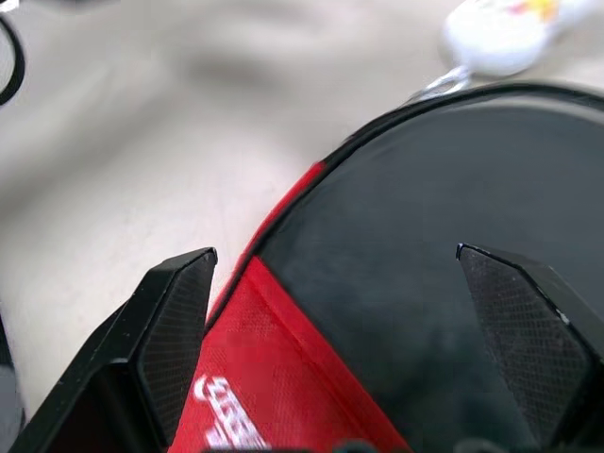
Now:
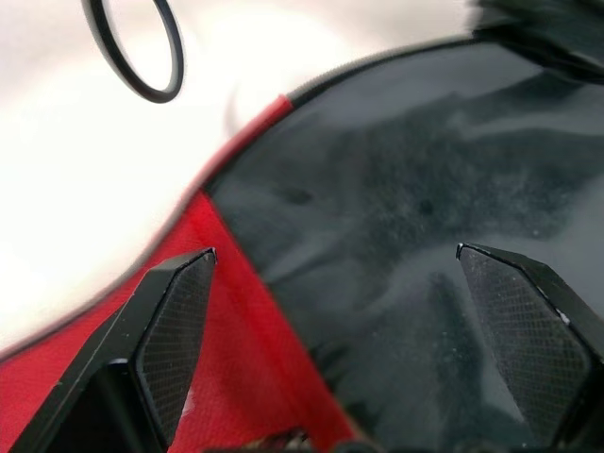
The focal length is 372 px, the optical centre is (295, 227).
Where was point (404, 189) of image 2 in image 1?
hidden
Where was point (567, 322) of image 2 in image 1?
on the gripper
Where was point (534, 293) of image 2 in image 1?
on the gripper
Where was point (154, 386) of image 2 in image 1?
on the gripper
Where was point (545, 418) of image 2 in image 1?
on the gripper
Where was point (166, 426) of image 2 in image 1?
on the gripper
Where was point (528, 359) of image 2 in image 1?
on the gripper
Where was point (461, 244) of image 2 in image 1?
on the gripper
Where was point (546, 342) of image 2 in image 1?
on the gripper
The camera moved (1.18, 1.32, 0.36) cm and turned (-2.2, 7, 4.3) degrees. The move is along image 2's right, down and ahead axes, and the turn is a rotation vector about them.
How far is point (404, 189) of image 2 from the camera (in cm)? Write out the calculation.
Same point in image 1: hidden, so can't triangulate
Estimated depth ≈ 13.7 cm
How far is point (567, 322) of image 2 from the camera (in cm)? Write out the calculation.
Same point in image 1: it moves with the camera, so can't triangulate
Estimated depth ≈ 6.4 cm
